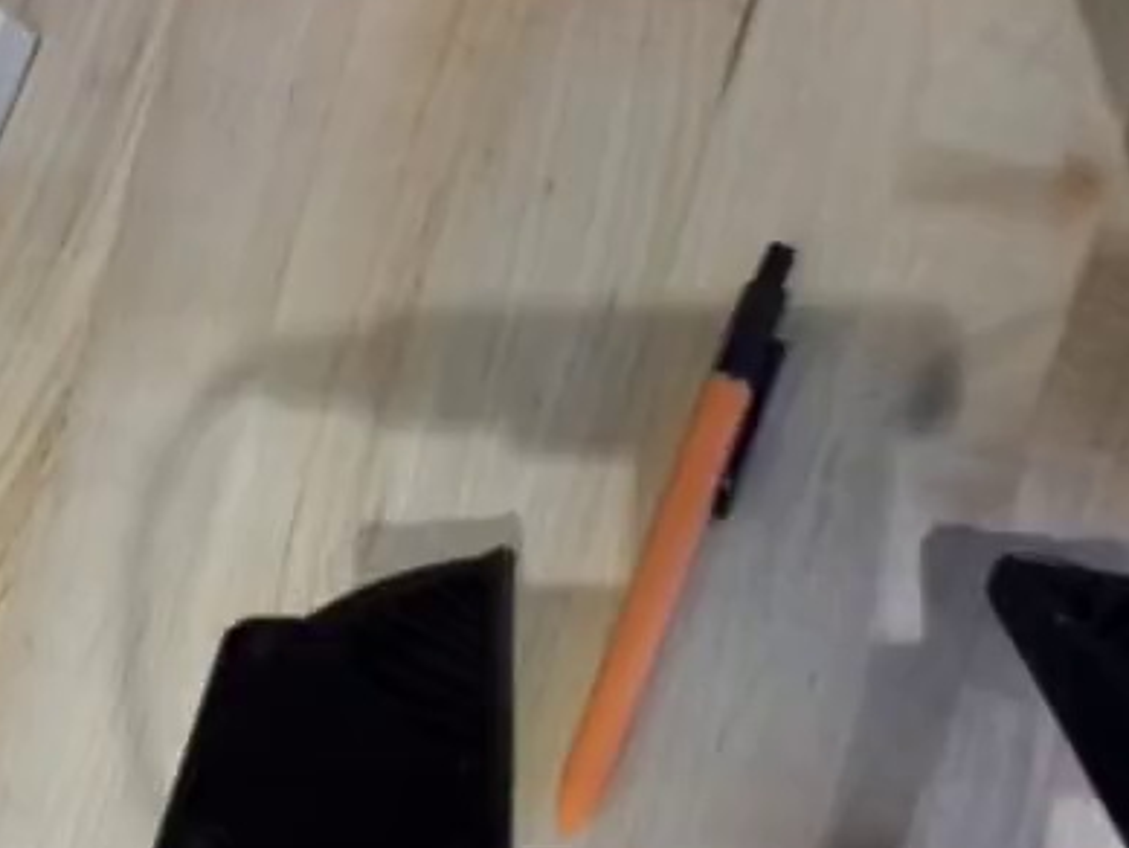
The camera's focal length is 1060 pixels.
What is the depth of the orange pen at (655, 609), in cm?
25.0
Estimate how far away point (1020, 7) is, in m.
0.24
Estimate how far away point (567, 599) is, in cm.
25.6
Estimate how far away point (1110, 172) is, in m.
0.24
